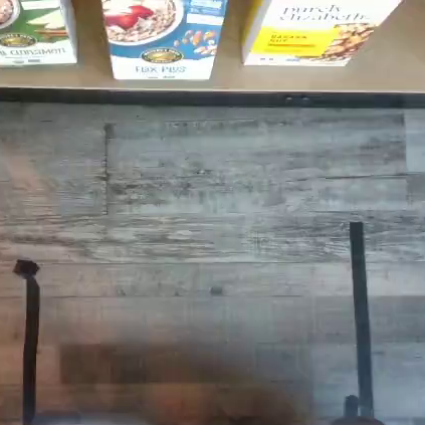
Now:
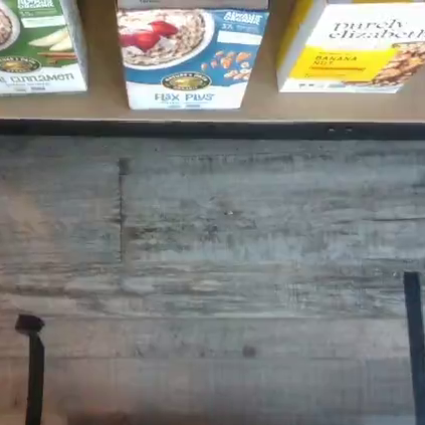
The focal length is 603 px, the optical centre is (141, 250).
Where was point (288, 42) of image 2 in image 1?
[249, 22]
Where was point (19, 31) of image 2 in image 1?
[19, 12]
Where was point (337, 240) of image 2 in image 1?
[293, 195]
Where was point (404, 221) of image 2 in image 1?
[351, 179]
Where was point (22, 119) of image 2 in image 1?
[20, 87]
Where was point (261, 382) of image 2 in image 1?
[227, 317]
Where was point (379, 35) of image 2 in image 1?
[322, 18]
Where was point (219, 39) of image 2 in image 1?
[188, 20]
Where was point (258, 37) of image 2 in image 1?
[220, 19]
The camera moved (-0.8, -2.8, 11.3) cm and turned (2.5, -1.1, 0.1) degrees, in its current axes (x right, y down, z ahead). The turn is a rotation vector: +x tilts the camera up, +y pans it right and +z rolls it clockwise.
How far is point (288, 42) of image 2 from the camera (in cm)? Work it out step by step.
Match in image 1: (249, 22)
Lens distortion: small
With the camera's turn undone = (249, 22) rotated by (-2.5, 1.1, -0.1) degrees = (259, 51)
Shift in x = 259 − 288 = -29 px
Pixels from centre = 259 − 141 = 118 px
Depth = (focal length × move right − pixels from centre × move ahead) ÷ shift = (603 × (-0.8) − 118 × 11.3) ÷ (-29) = (-482.4 − 1333.4) ÷ (-29) = -1815.8 ÷ (-29) = 62.6 cm
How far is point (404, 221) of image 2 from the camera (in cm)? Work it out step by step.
Match in image 1: (351, 179)
Lens distortion: small
With the camera's turn undone = (351, 179) rotated by (-2.5, 1.1, -0.1) degrees = (363, 205)
Shift in x = 363 − 404 = -41 px
Pixels from centre = 363 − 141 = 222 px
Depth = (focal length × move right − pixels from centre × move ahead) ÷ shift = (603 × (-0.8) − 222 × 11.3) ÷ (-41) = (-482.4 − 2508.6) ÷ (-41) = -2991 ÷ (-41) = 73.0 cm
